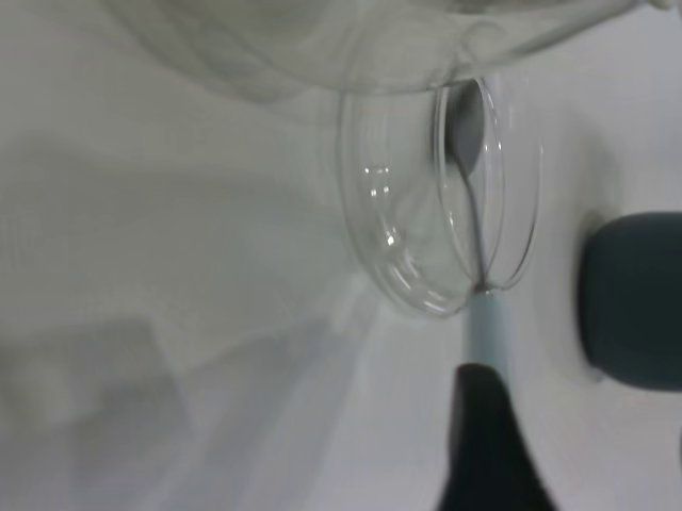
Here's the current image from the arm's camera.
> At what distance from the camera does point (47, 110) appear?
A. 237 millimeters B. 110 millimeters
B
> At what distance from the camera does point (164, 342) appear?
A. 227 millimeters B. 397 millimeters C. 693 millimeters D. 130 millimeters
D
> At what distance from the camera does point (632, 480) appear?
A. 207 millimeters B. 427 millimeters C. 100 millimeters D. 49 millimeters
B
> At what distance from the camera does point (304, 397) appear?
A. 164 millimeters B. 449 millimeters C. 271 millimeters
A
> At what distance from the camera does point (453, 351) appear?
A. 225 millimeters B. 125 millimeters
A
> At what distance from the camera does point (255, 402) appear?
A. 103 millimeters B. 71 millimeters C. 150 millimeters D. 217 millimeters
C
